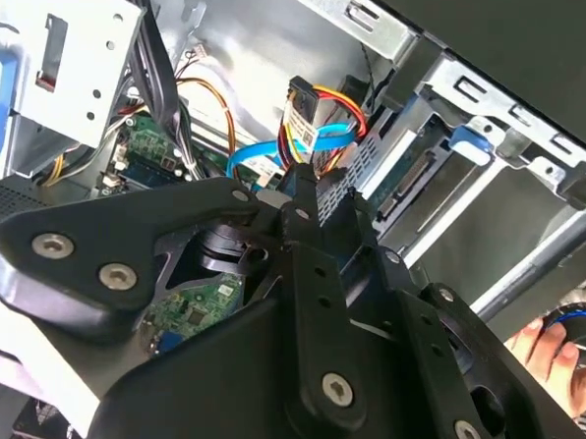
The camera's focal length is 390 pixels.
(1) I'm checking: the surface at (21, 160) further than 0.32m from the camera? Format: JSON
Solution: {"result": false}
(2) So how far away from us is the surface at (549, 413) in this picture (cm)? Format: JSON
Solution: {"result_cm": 8.4}
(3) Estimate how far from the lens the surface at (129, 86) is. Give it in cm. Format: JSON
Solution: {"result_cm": 26.4}
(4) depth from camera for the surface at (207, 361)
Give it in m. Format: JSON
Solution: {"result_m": 0.065}
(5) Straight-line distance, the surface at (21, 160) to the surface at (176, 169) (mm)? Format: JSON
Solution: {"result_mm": 143}
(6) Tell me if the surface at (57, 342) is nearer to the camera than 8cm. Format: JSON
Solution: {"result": true}
